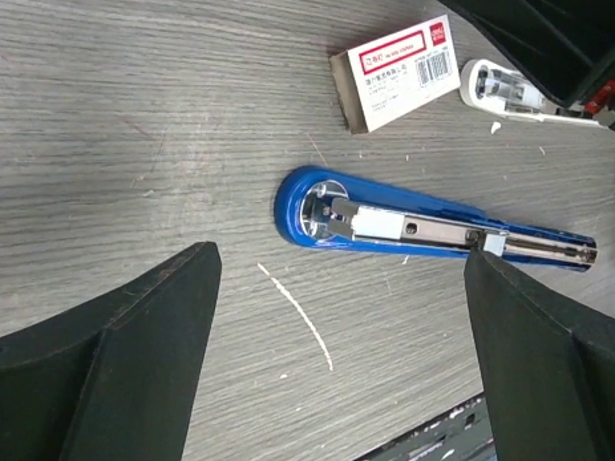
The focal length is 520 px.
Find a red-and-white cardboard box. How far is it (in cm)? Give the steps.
Location: (391, 75)
Opposite edges: (385, 37), (411, 110)
Size in pixels = sqrt((411 - 385)^2 + (110 - 37)^2) = 77 px
Real size ≈ 3.6 cm
Distance = focal length * real size / size in pixels = 520 * 3.6 / 77 = 24.3 cm
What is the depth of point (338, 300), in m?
0.265
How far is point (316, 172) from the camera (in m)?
0.234
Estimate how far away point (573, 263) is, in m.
0.376
